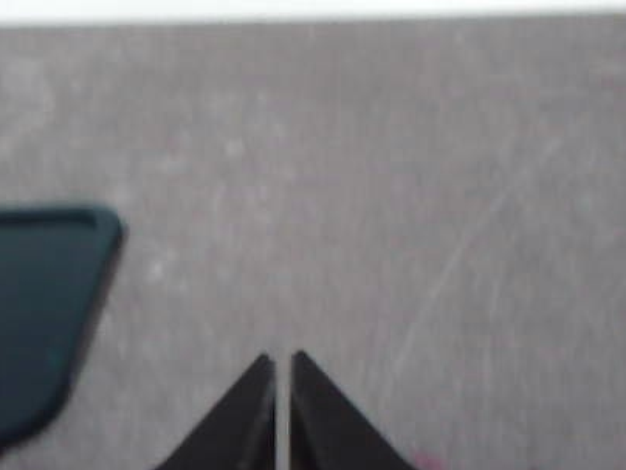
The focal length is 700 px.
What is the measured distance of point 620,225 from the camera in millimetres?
390

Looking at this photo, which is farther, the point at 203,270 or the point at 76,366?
the point at 203,270

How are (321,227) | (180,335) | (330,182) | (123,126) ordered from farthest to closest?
(123,126) > (330,182) > (321,227) > (180,335)

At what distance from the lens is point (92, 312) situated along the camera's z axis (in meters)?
0.325

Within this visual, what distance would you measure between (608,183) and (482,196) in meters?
0.078

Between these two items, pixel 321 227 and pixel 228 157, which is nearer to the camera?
pixel 321 227

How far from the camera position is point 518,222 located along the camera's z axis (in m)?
0.392

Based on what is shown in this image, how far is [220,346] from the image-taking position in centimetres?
30.7

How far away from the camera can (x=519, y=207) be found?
40.4 cm

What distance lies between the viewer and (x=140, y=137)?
0.480m

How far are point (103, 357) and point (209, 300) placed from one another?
0.057m

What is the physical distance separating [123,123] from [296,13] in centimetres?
26.0

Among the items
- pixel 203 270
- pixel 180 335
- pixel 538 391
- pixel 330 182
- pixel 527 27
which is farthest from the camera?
pixel 527 27

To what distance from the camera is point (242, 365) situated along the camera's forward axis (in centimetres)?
29.8

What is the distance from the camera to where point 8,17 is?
0.678 metres

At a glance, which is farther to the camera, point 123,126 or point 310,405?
point 123,126

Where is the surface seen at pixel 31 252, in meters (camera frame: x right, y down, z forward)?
(-0.147, 0.009, 0.361)

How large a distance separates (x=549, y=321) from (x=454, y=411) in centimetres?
7.4

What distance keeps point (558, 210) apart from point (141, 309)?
0.237 m

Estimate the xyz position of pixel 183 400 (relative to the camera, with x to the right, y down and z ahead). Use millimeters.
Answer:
(-52, 66, 281)

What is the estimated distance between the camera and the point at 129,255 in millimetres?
364

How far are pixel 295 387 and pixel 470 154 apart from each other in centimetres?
37.5

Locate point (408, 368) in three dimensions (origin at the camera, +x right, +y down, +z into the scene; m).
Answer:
(0.040, 0.056, 0.297)
